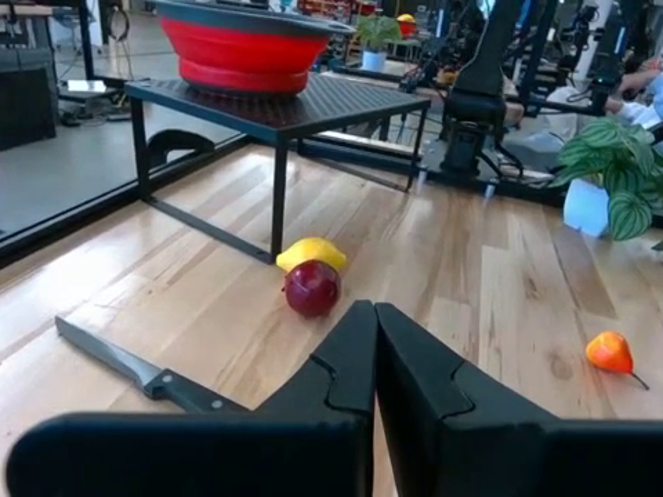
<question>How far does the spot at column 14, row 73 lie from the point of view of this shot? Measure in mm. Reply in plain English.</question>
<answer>The camera sees the spot at column 14, row 73 at a depth of 2933 millimetres.</answer>
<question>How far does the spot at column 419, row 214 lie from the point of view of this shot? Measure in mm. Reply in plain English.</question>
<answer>The camera sees the spot at column 419, row 214 at a depth of 627 millimetres.</answer>
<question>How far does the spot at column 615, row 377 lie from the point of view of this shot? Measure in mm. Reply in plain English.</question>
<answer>The camera sees the spot at column 615, row 377 at a depth of 360 millimetres.</answer>
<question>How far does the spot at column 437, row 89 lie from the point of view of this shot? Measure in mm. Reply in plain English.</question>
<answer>The camera sees the spot at column 437, row 89 at a depth of 1834 millimetres.</answer>
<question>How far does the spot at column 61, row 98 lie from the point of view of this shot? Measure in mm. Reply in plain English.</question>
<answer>The camera sees the spot at column 61, row 98 at a depth of 3612 millimetres.</answer>
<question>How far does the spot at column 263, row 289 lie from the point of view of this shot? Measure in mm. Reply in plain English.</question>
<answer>The camera sees the spot at column 263, row 289 at a depth of 412 millimetres.</answer>
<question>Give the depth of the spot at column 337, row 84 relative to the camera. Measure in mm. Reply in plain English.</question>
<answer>The estimated depth of the spot at column 337, row 84 from the camera is 627 millimetres.</answer>
